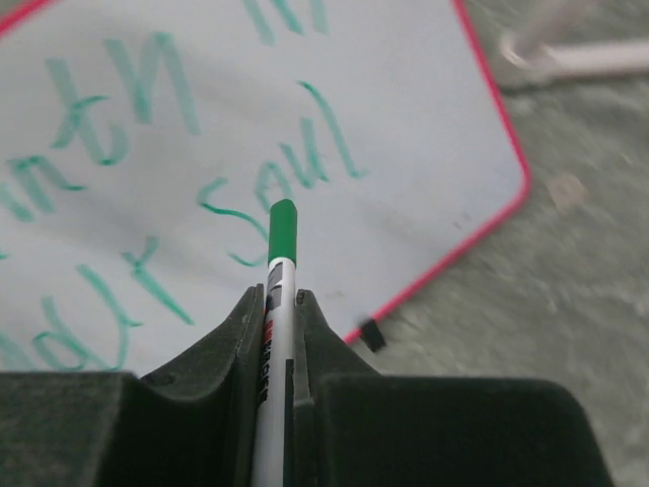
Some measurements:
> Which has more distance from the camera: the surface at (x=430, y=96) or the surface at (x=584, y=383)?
The surface at (x=584, y=383)
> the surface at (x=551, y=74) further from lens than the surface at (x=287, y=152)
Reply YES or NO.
YES
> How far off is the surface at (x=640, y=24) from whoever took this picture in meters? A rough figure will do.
0.43 m
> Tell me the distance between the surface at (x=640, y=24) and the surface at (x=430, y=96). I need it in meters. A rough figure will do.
0.27 m
